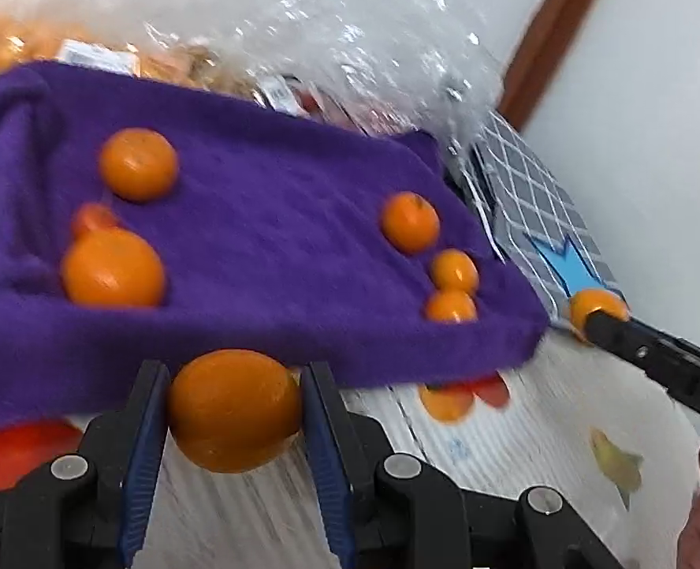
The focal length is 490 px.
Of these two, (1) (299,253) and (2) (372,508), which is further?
(1) (299,253)

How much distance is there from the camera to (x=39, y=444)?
0.13m

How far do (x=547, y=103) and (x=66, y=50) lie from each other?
2.331 ft

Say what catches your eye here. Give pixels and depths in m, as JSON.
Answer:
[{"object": "round orange", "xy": [236, 409], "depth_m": 0.106}]

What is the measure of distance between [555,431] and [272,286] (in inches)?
8.57

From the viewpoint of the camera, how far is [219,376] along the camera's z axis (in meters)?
0.11

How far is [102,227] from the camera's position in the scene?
0.19 meters

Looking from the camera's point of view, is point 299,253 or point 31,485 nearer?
point 31,485

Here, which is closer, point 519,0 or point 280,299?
point 280,299

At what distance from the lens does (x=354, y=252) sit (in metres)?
0.31

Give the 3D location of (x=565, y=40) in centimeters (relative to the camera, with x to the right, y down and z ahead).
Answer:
(37.6, -37.6, 66.6)

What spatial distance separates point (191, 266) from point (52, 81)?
0.15m

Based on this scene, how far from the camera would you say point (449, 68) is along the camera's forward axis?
427 millimetres

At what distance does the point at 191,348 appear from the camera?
0.16 meters

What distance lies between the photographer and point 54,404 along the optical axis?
136mm

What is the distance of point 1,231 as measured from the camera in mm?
138

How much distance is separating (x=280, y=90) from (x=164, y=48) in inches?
4.06

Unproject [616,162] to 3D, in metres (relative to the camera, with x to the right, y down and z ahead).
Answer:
(0.419, -0.172, 0.647)
